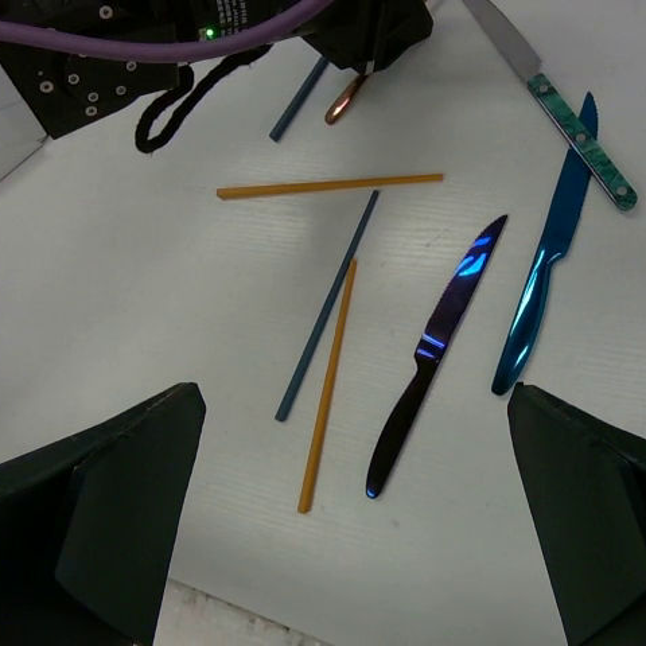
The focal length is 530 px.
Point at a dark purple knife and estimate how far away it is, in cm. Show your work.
Position in the image: (451, 308)
Edges: (366, 491), (489, 225)
Apparent size = sqrt((489 - 366)**2 + (491 - 225)**2) = 293 px
Actual size ~ 20.2 cm
Depth = focal length * actual size / apparent size = 530 * 20.2 / 293 = 36.5 cm
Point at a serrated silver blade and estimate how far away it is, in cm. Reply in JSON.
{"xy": [501, 32], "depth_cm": 38.3}
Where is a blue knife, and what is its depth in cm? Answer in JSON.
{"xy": [564, 214], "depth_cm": 35.0}
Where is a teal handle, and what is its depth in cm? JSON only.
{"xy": [579, 137], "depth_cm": 34.7}
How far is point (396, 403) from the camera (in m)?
0.369
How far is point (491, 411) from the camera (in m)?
0.349
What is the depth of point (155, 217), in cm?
46.3
